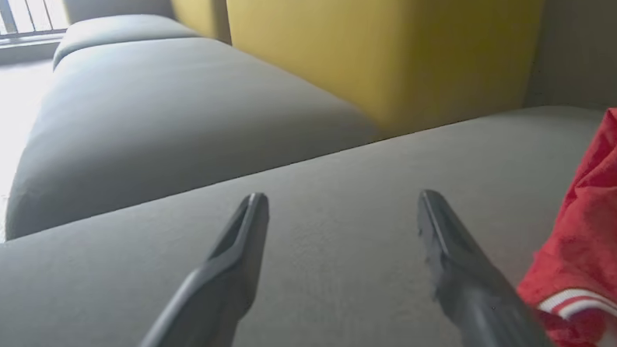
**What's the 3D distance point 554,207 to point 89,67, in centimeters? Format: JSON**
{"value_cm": 106.7}

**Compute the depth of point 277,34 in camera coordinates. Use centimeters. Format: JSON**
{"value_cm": 103.3}

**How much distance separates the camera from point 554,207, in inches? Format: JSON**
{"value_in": 12.1}

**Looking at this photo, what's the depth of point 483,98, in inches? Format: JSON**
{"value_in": 26.4}

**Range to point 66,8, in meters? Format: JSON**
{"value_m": 2.216}

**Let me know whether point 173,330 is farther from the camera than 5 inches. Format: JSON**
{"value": false}

